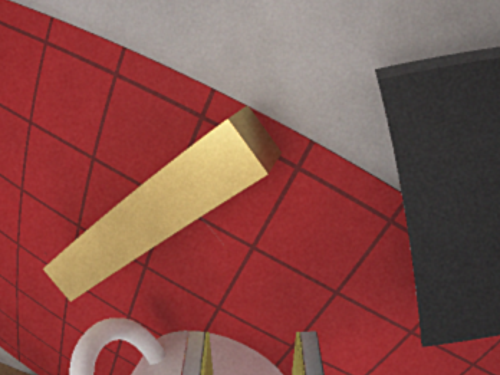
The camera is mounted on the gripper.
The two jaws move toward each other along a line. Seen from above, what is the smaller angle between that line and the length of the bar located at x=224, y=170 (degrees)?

37 degrees

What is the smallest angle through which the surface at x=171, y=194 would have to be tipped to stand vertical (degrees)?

90 degrees

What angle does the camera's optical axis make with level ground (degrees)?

62 degrees

